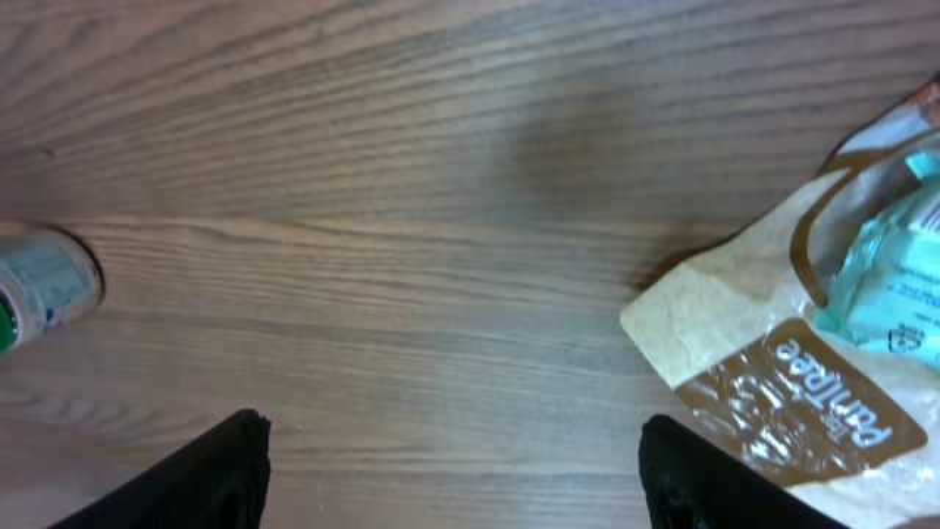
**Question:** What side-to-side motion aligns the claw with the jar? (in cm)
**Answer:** 27.4 to the left

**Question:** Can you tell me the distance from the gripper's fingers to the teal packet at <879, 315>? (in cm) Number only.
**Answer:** 17.6

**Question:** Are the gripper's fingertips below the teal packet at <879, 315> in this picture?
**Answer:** yes

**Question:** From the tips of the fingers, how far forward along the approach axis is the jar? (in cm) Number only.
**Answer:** 20.4

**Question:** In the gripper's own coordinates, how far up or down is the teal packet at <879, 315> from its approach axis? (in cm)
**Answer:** 2.0 down

